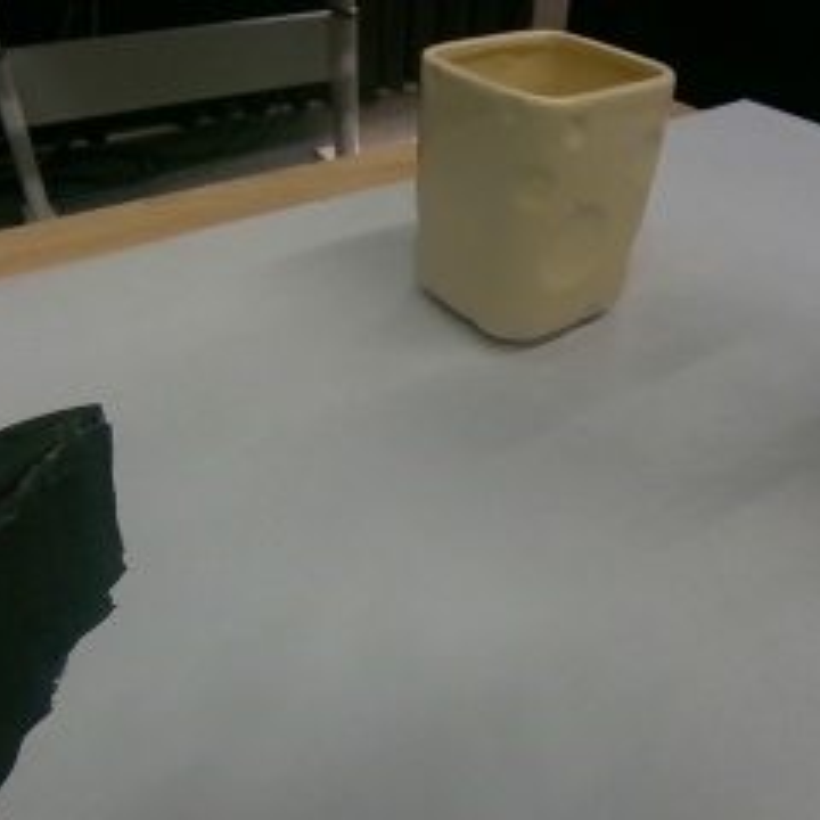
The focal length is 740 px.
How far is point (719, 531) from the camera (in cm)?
25.9
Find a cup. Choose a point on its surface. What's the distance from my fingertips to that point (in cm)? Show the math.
Where the fingertips would meet: pixel (473, 460), depth ≈ 11.4 cm
Cup: pixel (544, 104), depth ≈ 26.2 cm
Ahead = object depth - fingertip depth = 26.2 - 11.4 = 14.8 cm
Right of the fingertips ≈ 3.8 cm
Down from the fingertips ≈ -11.6 cm
Straight-line distance = sqrt(ahead^2 + right^2 + down^2) = sqrt(14.8^2 + 3.8^2 + (-11.6)^2) = 19.2 cm
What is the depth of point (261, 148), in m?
2.044
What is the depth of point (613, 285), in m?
0.343
